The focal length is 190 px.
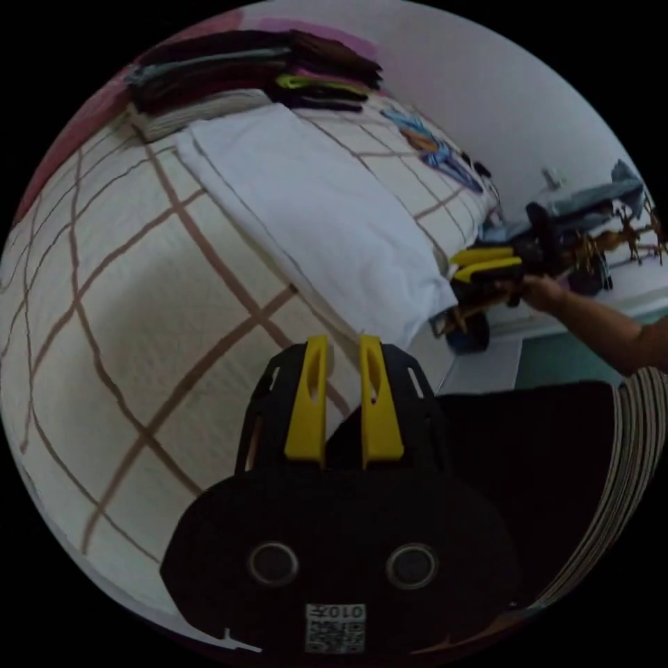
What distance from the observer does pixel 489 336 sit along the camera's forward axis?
1475 millimetres

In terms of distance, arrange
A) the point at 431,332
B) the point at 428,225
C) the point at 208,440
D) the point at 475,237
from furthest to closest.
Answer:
the point at 431,332 → the point at 475,237 → the point at 428,225 → the point at 208,440

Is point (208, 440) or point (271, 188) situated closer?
point (208, 440)

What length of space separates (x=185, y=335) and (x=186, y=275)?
0.080 m

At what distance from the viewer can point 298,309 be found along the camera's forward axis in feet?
0.835

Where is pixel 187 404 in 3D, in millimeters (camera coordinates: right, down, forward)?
(-176, 74, 183)

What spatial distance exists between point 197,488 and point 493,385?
1.697 meters

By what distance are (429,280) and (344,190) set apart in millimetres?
232

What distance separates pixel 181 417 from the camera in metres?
0.178

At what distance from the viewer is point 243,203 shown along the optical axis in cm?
23.7

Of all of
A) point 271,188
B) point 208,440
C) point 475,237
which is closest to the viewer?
point 208,440

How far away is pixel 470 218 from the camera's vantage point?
1.920 feet

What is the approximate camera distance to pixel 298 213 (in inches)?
10.43

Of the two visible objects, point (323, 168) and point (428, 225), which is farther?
point (428, 225)

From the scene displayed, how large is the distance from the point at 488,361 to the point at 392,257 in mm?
1627

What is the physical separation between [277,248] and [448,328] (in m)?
1.685

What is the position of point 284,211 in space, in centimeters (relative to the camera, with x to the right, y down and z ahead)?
(-8.2, -20.0, 25.8)

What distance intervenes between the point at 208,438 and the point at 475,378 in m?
1.758

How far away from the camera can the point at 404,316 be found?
29.2 centimetres

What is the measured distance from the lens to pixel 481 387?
1252mm

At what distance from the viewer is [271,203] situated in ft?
0.828

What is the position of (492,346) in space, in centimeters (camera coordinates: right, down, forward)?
(138.9, 4.8, 143.5)

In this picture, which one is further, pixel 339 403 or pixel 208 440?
pixel 339 403
